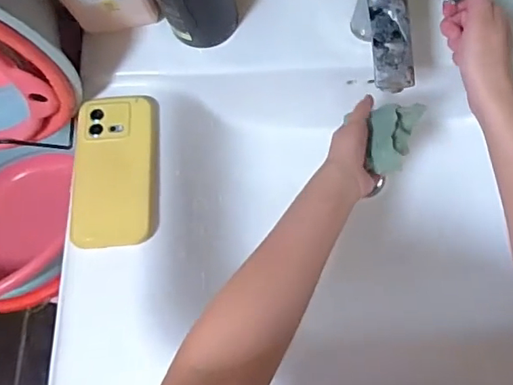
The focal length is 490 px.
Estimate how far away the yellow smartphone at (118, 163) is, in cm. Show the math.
Edges: (113, 97), (112, 247)
Actual size across the line of sight ≈ 16.8 cm
Size in the image = sqrt((113 - 112)^2 + (247 - 97)^2) = 150 px
Distance from the camera = focal length * actual size / size in the image = 490 * 16.8 / 150 = 54.9 cm
